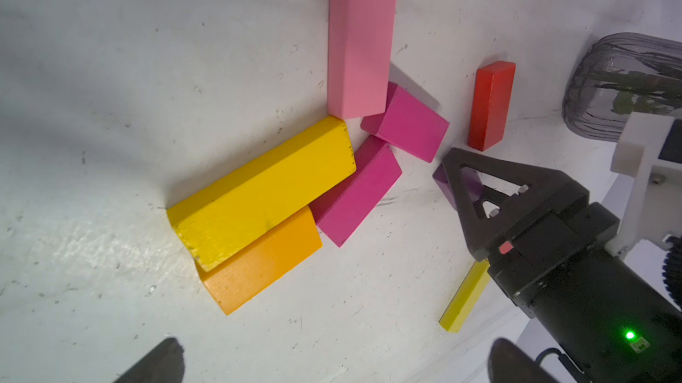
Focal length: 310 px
1. Should the jaws be shifted right to match up with the long yellow block near (260, 191)?
A) No B) Yes
A
2. How far ahead of the fingertips, along the approach axis, is the long yellow block near (260, 191)?
A) 6 cm B) 17 cm C) 4 cm D) 10 cm
A
